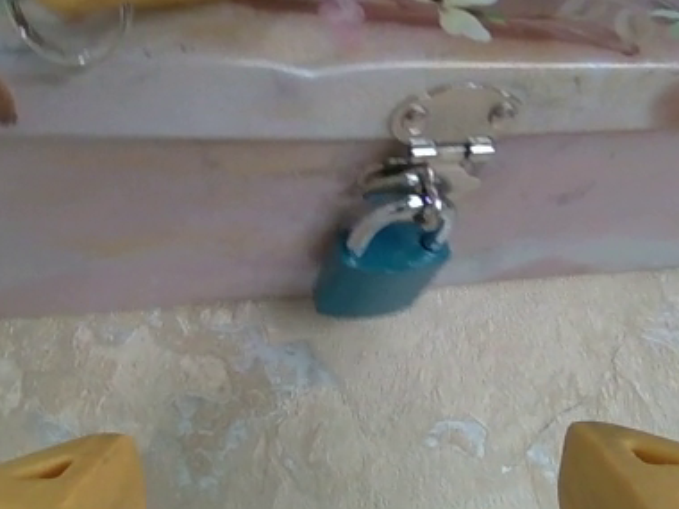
lens-to-pink illustrated tin seen at x=97, y=200 distance: 12.4 centimeters
foreground pick, the clasp seen at x=451, y=118 vs the padlock seen at x=383, y=272: the clasp
camera depth of the surface at x=520, y=165: 13.8 centimeters
deeper of the surface at x=199, y=297 and the surface at x=454, y=95: the surface at x=199, y=297
